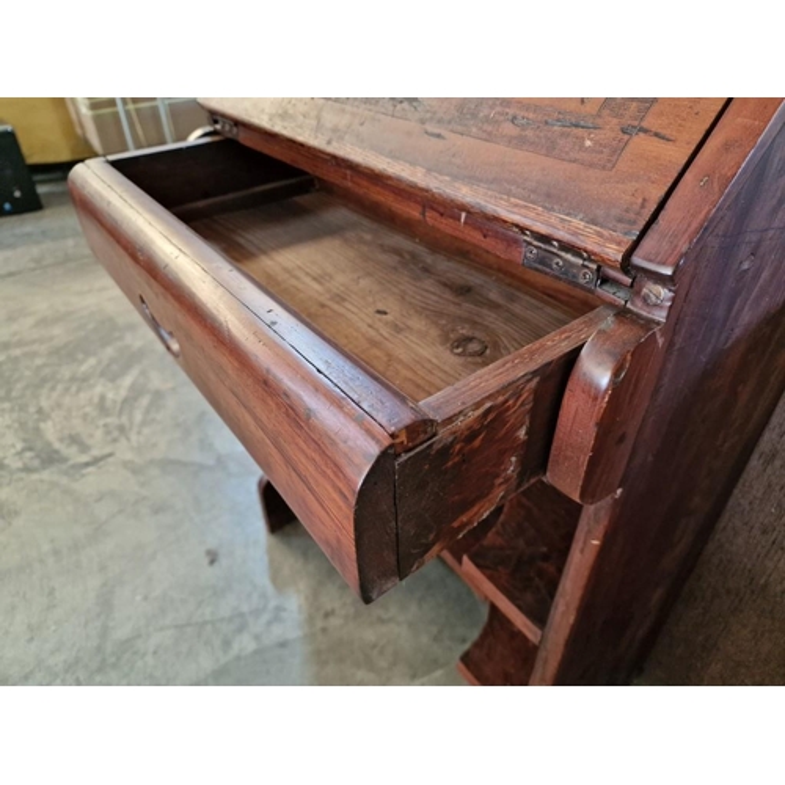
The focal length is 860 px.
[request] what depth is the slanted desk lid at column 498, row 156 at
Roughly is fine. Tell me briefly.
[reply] Close to 946 millimetres.
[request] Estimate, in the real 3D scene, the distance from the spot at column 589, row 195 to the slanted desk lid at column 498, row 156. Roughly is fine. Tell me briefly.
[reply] Roughly 141 millimetres.
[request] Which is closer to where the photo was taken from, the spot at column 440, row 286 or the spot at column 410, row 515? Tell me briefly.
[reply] Pretty sure it's the spot at column 410, row 515.
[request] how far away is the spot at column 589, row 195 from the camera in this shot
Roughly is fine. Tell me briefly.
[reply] Roughly 849 millimetres.
